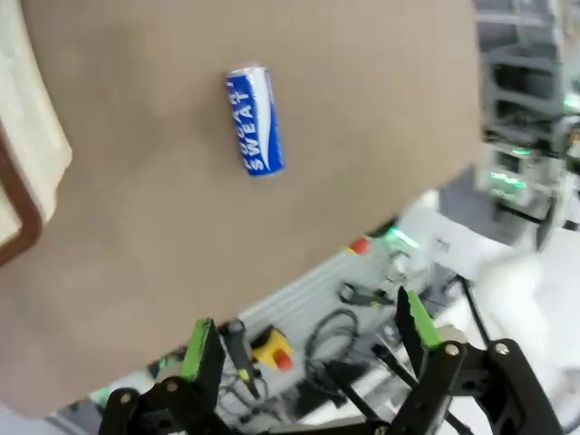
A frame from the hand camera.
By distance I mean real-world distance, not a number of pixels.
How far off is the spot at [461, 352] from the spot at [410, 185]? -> 0.578 metres
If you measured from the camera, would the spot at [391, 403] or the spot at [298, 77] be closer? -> the spot at [298, 77]
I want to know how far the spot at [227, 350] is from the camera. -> 0.697 metres
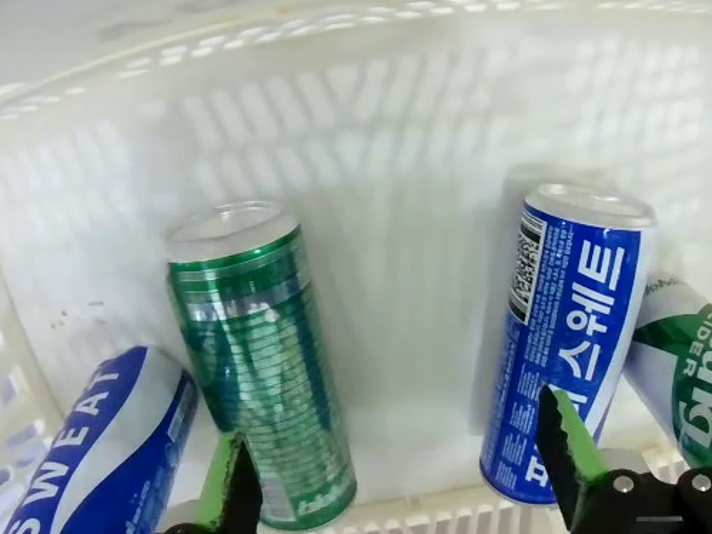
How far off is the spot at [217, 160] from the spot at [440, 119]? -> 0.088 metres
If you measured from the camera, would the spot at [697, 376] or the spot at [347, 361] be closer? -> the spot at [697, 376]
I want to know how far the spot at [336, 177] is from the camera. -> 0.200 metres
